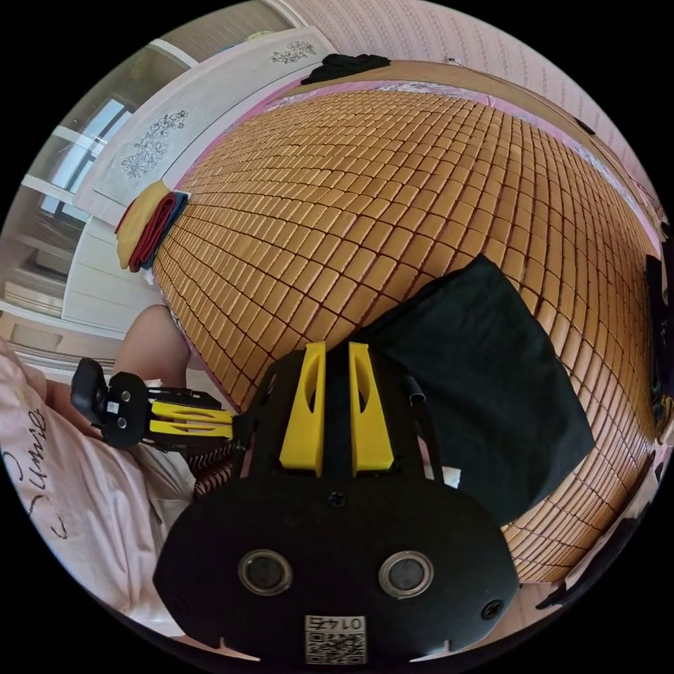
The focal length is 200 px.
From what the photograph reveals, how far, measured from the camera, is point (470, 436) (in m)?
0.13

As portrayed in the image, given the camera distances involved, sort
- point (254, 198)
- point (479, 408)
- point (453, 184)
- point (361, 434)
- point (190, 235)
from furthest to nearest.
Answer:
1. point (190, 235)
2. point (254, 198)
3. point (453, 184)
4. point (479, 408)
5. point (361, 434)

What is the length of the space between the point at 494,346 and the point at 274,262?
244mm

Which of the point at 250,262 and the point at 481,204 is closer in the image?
the point at 481,204

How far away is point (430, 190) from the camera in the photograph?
0.17m

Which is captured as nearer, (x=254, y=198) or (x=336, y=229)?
(x=336, y=229)

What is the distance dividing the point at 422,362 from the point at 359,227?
0.15m

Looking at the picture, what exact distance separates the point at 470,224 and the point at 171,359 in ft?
1.75

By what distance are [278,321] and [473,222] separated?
23.4 cm

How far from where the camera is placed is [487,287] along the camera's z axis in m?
0.13

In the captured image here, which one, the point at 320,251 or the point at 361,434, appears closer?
the point at 361,434

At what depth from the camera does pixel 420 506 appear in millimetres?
40

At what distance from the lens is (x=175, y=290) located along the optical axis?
30.4 centimetres

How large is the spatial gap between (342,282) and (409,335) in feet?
0.28

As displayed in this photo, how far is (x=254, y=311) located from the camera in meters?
0.22

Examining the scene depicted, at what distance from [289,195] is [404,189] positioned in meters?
0.16

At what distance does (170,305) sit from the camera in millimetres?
306

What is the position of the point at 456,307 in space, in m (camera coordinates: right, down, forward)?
(0.091, -0.028, 0.135)

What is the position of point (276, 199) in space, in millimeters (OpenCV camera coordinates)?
(-94, -219, 244)

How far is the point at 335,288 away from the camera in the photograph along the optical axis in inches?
7.47

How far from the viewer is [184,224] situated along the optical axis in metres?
0.36

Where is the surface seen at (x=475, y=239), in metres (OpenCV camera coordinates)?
(0.134, -0.101, 0.148)

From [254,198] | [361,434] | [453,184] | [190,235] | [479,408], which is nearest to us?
[361,434]
